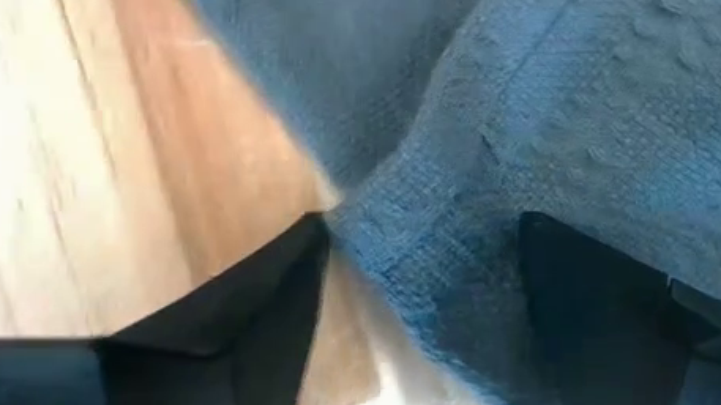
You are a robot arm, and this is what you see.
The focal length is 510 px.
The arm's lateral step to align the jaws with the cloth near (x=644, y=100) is 4 cm right.
